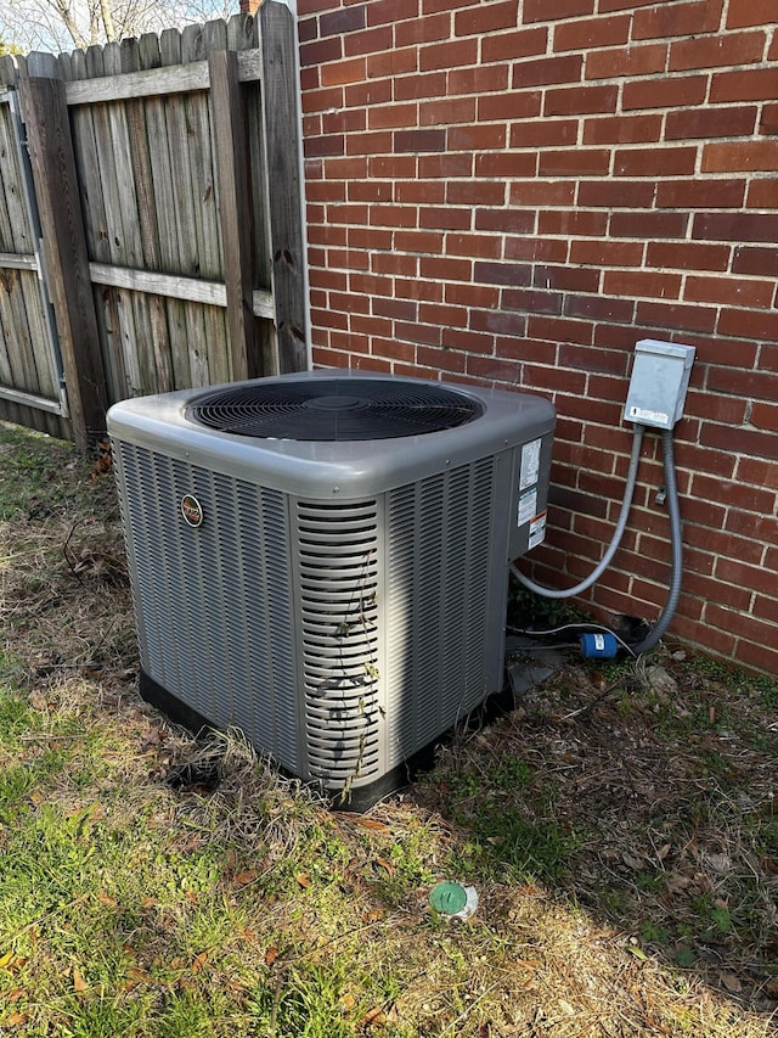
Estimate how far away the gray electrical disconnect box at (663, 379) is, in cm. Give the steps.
Edges: (667, 342), (651, 428)
Physical span: about 26.8 cm
Span in pixels = sqrt((667 - 651)^2 + (428 - 342)^2) = 87 px
Focal length: about 770 px
Distance = focal length * physical span / span in pixels = 770 * 26.8 / 87 = 237.2 cm
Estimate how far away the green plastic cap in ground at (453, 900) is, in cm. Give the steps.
Edges: (428, 900), (478, 900)
Physical span: about 12.1 cm
Span in pixels = 478 - 428 = 50 px
Distance = focal length * physical span / span in pixels = 770 * 12.1 / 50 = 186.3 cm
